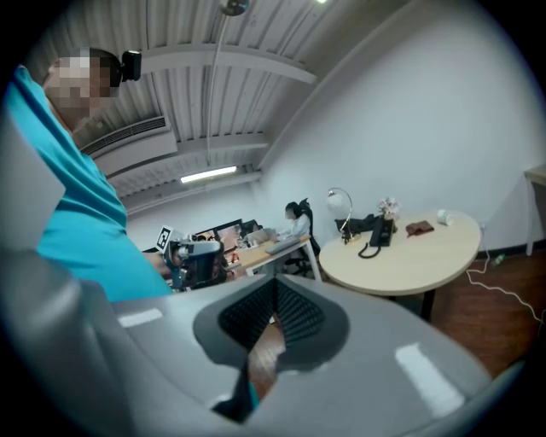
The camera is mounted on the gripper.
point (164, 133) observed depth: 1.20m.
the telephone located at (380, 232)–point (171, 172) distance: 3.75m.
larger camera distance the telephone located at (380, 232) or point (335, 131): Point (335, 131).
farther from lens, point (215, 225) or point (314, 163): Point (215, 225).
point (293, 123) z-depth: 1.92m.
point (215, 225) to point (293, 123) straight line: 3.14m.
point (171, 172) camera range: 2.51m.
